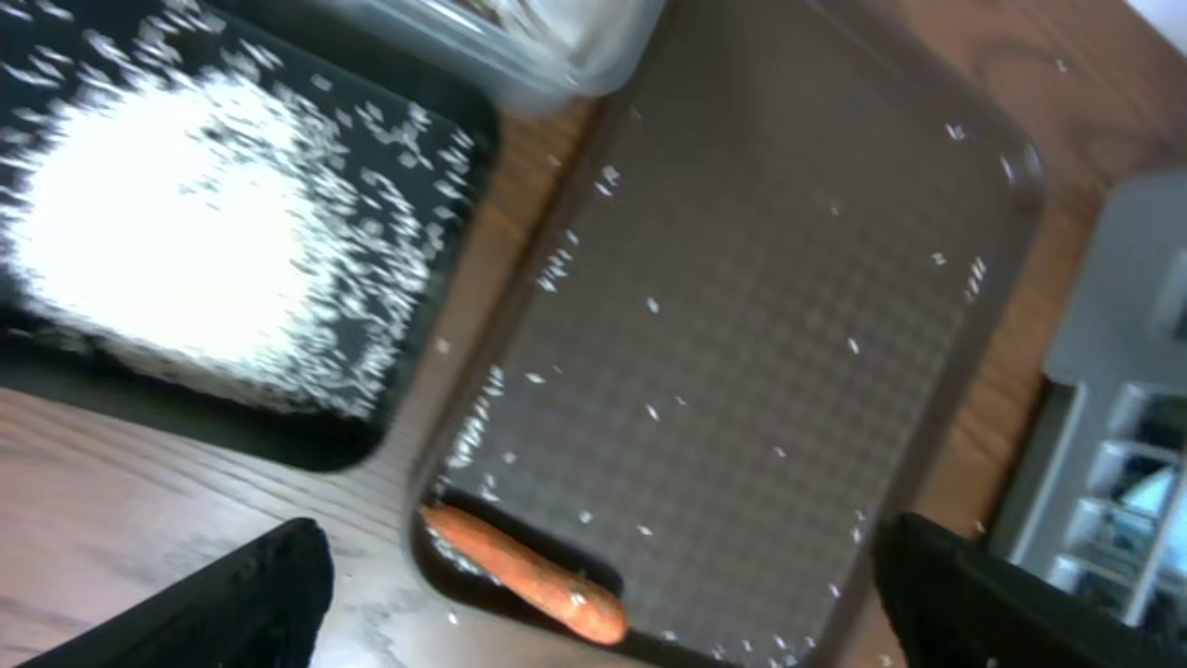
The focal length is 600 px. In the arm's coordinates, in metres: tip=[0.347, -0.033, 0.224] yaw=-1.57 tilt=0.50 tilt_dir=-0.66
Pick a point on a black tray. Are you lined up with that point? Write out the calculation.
Black tray: at (802, 201)
Going straight down, the gripper lands at: (455, 369)
Error right in the picture ≈ 0.207 m
Error up in the picture ≈ 0.097 m
Picture right, in the arm's axes = (cos(yaw), sin(yaw)) = (cos(-1.57), sin(-1.57)) = (0.001, -1.000)
Picture up, in the arm's axes = (-sin(yaw), cos(yaw)) = (1.000, 0.001)
Move = error right × picture right + error up × picture up = 0.207 × (0.001, -1.000) + 0.097 × (1.000, 0.001) = (0.097, -0.207) m
New position = tip + move = (0.347, -0.033) + (0.097, -0.207) = (0.444, -0.240) m
Distance to move = √(0.097² + (-0.207)²) = 0.229 m
Lined up (within 0.02 m)? 0.229 ≥ 0.02, so no
